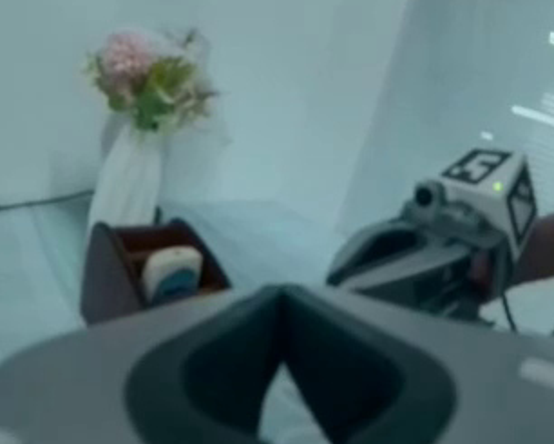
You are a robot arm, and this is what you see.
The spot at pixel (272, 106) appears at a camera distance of 80.6 cm.
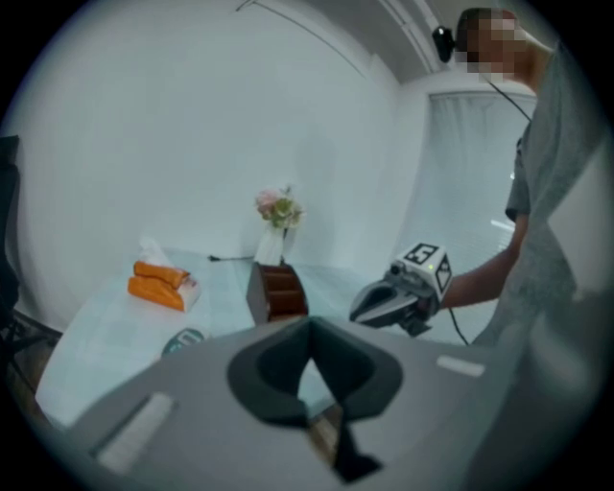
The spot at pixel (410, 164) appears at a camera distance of 79.4 cm.
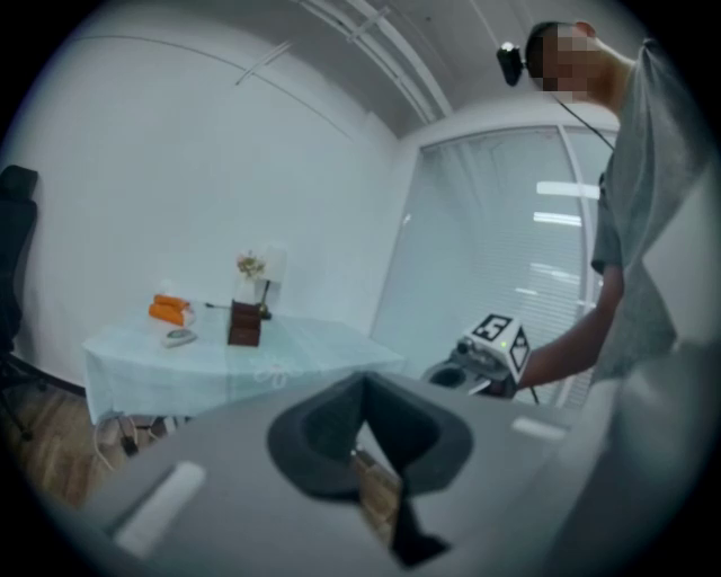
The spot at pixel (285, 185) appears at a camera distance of 85.6 cm.
